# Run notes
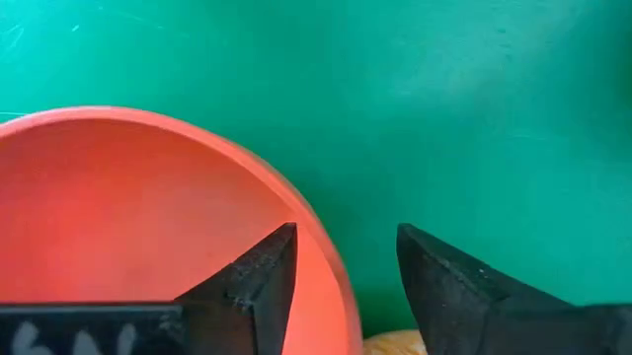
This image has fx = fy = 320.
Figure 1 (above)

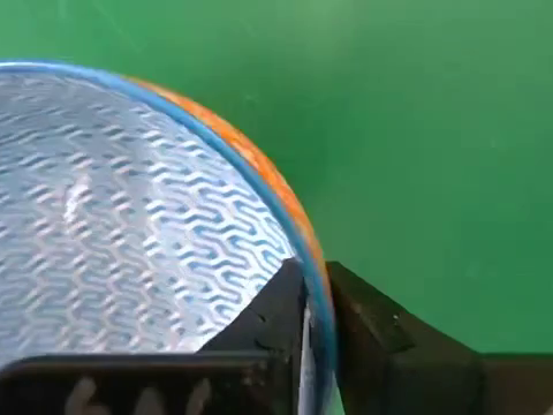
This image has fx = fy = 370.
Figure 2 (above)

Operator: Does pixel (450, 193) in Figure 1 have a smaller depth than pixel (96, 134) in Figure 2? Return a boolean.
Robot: False
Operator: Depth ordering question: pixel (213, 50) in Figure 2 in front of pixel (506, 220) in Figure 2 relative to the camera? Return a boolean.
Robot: True
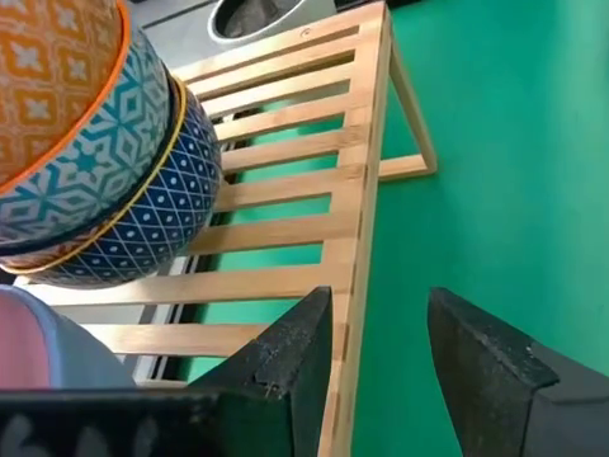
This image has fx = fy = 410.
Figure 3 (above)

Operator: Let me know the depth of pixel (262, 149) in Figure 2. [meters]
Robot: 0.144 m
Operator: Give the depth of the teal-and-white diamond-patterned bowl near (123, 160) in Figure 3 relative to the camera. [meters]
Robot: 0.158 m
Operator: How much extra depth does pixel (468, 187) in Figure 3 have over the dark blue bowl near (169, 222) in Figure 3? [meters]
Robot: 0.171 m
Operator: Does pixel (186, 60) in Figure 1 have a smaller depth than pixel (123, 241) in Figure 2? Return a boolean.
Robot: False
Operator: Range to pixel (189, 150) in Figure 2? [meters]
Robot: 0.121 m
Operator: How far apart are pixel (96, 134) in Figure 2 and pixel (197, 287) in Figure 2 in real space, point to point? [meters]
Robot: 0.061 m
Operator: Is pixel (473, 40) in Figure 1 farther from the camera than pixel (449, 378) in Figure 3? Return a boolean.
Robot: True
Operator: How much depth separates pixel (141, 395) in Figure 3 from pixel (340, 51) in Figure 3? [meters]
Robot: 0.224 m
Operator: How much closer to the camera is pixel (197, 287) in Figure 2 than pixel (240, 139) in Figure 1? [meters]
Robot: 0.035 m
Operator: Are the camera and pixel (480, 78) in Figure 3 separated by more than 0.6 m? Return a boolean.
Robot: False
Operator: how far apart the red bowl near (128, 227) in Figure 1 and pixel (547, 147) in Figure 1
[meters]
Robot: 0.215 m
